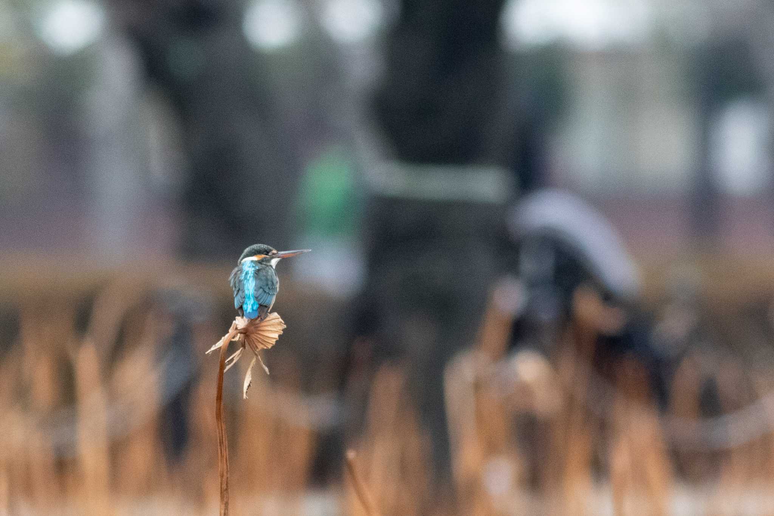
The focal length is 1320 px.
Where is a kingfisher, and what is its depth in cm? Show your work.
Pixel: (257, 279)
Opposite edges: (243, 315), (270, 246)
Apparent size = √((270 - 243)² + (315 - 246)²) = 74 px
Actual size ≈ 8.5 cm
Depth = focal length × actual size / apparent size = 1320 × 8.5 / 74 = 151.6 cm
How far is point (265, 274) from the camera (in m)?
1.51
